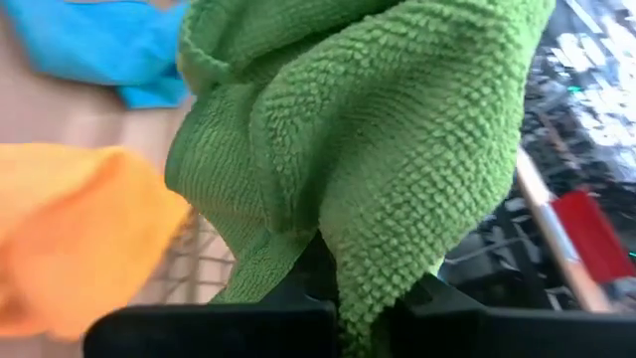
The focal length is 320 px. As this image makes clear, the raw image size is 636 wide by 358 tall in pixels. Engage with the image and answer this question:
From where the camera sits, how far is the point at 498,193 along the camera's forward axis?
6.9 cm

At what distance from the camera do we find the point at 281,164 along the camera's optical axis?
0.083m

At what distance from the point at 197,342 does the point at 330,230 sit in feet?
0.150

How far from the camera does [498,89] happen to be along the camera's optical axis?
2.50 inches

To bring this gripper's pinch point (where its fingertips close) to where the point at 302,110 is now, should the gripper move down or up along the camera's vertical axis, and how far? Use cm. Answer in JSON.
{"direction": "up", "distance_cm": 3.5}

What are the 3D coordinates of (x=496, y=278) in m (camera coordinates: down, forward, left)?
(0.661, 2.134, -1.173)

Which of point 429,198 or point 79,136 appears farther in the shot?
point 79,136

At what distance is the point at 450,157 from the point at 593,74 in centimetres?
528.5

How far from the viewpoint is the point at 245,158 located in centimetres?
10.2

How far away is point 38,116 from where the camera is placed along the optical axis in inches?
10.79

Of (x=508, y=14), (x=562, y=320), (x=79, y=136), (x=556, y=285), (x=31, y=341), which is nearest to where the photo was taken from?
(x=562, y=320)

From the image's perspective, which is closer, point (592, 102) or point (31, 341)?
point (31, 341)

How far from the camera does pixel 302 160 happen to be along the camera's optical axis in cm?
8.4

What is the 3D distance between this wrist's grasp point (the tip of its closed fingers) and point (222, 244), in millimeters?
268

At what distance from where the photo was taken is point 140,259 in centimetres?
23.9

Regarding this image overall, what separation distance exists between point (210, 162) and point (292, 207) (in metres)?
0.034

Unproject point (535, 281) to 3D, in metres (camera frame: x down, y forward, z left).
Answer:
(0.636, 1.987, -1.337)

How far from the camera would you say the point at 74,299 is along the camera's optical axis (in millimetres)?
198

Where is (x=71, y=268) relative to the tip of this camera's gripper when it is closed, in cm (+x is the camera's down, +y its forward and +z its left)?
(3.8, 9.2, 16.9)

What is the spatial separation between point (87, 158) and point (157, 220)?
2.90 inches

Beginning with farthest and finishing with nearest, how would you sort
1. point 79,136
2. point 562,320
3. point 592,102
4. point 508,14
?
point 592,102
point 79,136
point 508,14
point 562,320

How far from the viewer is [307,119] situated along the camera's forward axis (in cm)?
7.8

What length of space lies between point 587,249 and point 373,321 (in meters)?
2.353

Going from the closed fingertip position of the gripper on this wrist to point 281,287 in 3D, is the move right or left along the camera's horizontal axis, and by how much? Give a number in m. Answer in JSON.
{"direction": "left", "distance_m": 0.018}

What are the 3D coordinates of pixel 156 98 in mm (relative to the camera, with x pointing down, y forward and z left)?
(-90, 354, 183)

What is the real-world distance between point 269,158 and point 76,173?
18.3 cm

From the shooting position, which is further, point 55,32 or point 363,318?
point 55,32
